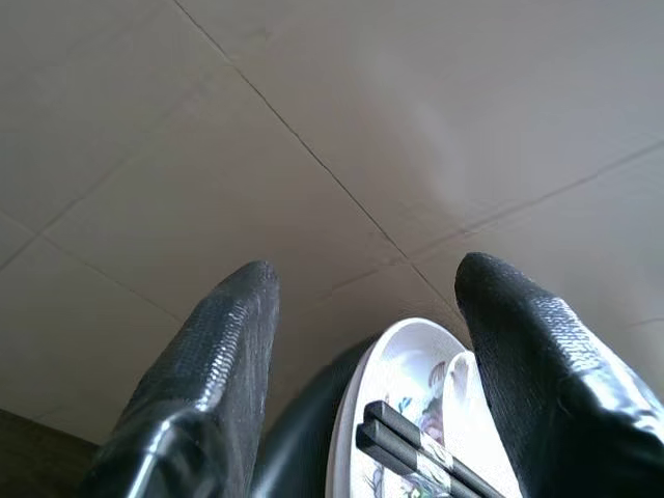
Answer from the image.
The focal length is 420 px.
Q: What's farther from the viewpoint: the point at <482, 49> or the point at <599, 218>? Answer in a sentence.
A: Comparing the point at <599, 218> and the point at <482, 49>, the more distant object is the point at <599, 218>.
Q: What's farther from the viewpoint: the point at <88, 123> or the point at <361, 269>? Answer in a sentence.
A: Comparing the point at <361, 269> and the point at <88, 123>, the more distant object is the point at <361, 269>.
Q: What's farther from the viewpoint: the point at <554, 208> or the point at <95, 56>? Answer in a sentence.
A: Comparing the point at <95, 56> and the point at <554, 208>, the more distant object is the point at <554, 208>.
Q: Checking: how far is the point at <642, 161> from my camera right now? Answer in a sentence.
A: From the lens, the point at <642, 161> is about 277mm away.
